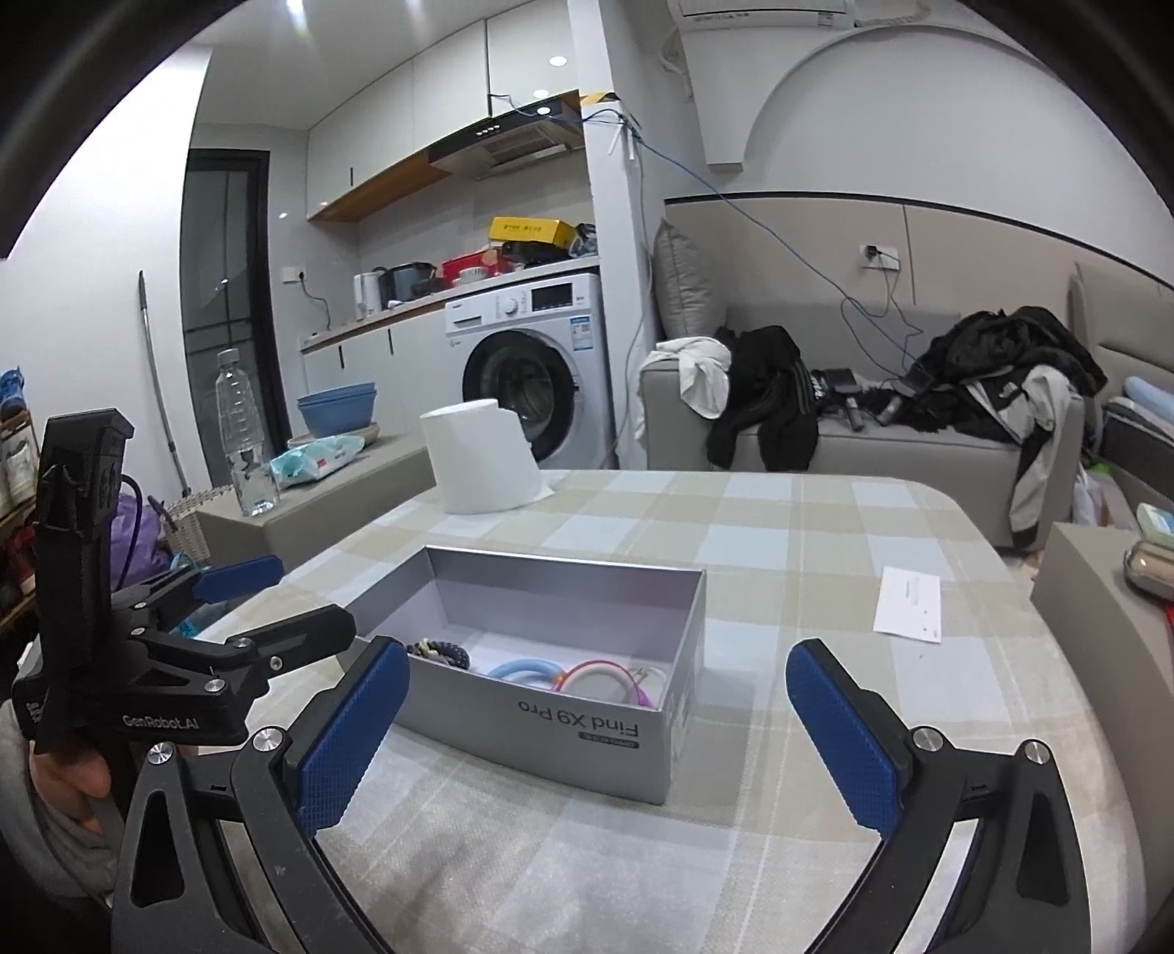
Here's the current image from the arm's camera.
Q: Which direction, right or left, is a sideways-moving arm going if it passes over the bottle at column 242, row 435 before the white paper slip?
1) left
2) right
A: 2) right
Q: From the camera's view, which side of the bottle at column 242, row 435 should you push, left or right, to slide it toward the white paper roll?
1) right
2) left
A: 2) left
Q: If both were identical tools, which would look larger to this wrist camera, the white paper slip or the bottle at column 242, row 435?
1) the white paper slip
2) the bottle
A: 1) the white paper slip
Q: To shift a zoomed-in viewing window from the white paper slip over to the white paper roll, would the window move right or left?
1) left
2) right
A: 1) left
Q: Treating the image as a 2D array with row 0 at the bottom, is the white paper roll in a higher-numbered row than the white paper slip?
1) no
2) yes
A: 2) yes
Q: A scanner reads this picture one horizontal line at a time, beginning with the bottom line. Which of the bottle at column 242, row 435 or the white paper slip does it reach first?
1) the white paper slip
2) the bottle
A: 1) the white paper slip
